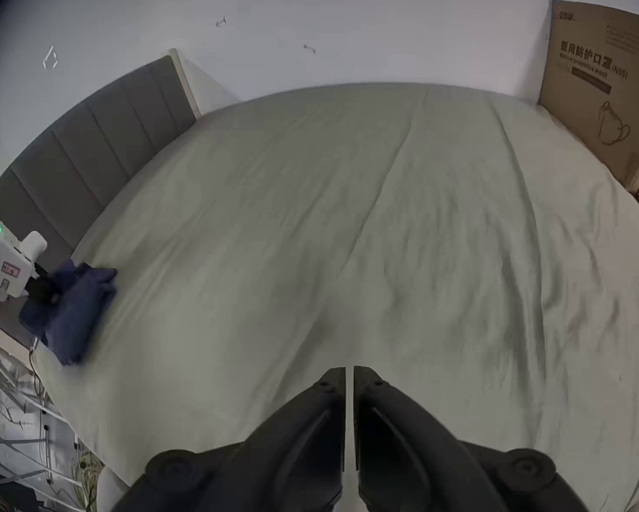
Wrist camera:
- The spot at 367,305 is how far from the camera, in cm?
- 22.2 centimetres
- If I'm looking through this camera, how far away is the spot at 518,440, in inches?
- 4.4 inches
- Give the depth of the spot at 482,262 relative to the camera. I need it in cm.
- 22.2 centimetres
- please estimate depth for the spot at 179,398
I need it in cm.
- 19.8 centimetres
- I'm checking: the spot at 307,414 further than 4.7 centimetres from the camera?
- yep
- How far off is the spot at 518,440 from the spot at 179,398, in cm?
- 31.5 centimetres
